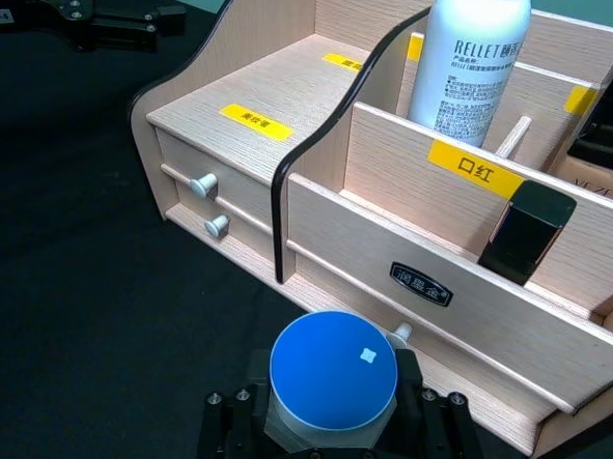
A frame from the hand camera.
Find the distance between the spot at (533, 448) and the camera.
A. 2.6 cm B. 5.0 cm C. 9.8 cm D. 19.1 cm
D. 19.1 cm
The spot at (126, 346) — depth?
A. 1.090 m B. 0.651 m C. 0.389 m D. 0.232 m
D. 0.232 m
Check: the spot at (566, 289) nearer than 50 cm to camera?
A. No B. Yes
B. Yes
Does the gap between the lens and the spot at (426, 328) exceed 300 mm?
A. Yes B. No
B. No
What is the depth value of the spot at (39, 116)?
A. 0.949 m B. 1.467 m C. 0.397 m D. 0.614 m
C. 0.397 m
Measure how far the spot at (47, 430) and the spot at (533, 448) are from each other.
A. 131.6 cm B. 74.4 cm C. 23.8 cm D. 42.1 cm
C. 23.8 cm
